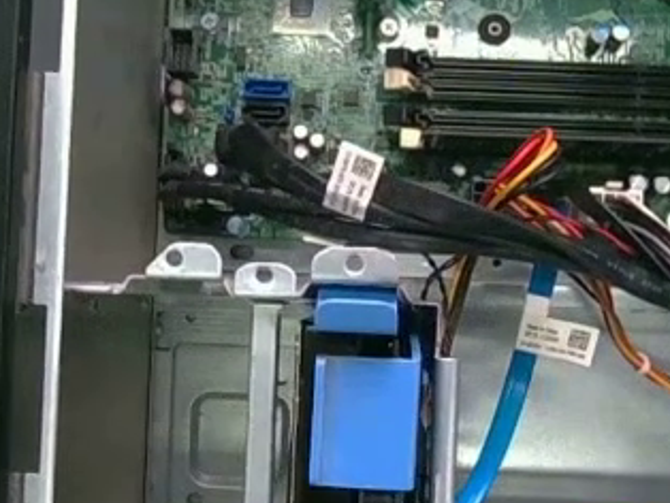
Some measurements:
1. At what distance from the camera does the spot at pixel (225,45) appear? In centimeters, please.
31.7 centimeters
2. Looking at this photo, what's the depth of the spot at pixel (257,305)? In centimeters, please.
17.4 centimeters
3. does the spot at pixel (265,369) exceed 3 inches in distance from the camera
yes
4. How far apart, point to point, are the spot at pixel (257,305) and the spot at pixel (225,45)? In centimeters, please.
16.9 centimeters
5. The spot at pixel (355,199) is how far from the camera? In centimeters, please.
23.9 centimeters
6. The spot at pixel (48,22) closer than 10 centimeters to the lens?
no
